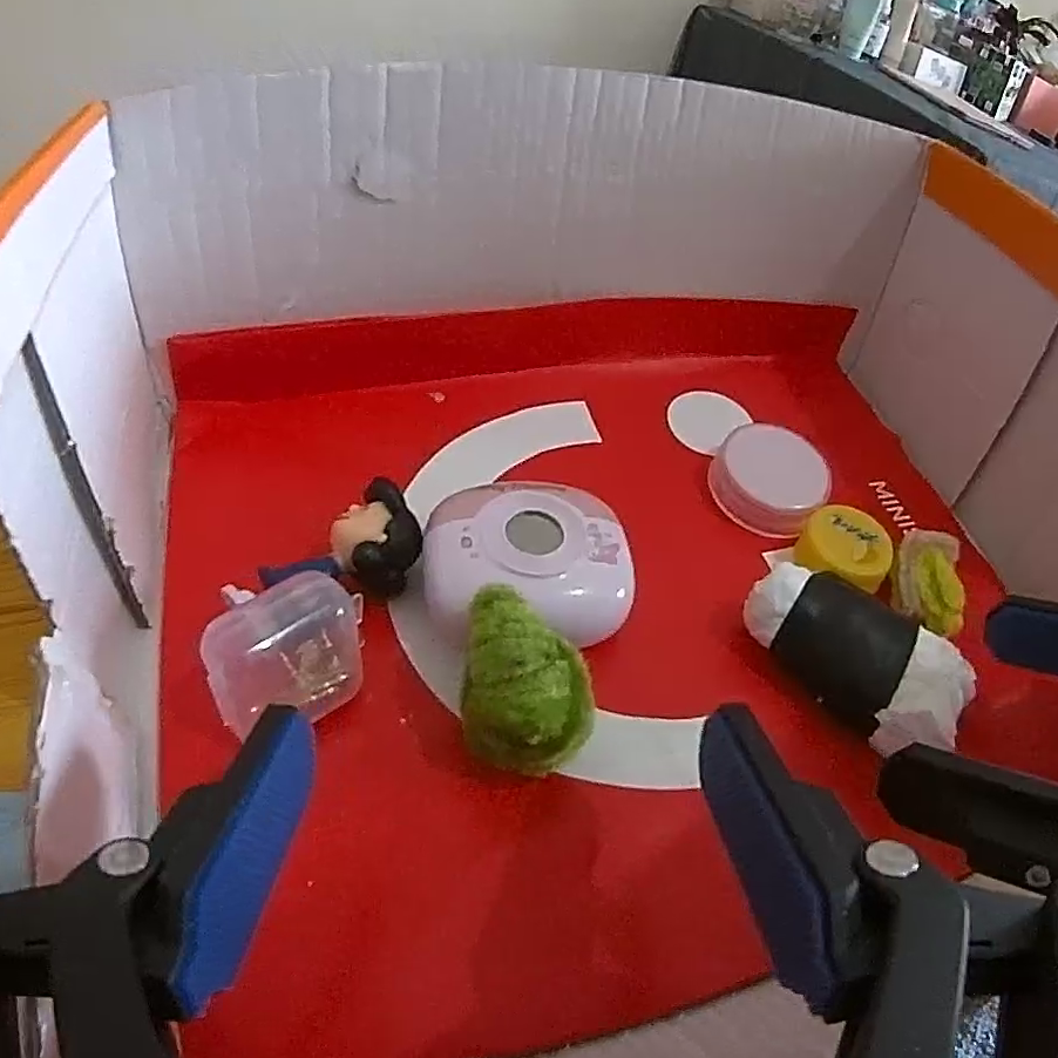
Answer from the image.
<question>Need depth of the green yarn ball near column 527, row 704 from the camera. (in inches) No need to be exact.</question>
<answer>5 in</answer>
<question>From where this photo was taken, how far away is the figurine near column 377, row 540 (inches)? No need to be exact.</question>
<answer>7 in</answer>
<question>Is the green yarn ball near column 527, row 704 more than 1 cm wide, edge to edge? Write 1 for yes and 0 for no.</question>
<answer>1</answer>
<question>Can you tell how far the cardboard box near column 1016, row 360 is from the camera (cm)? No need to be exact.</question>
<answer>19 cm</answer>
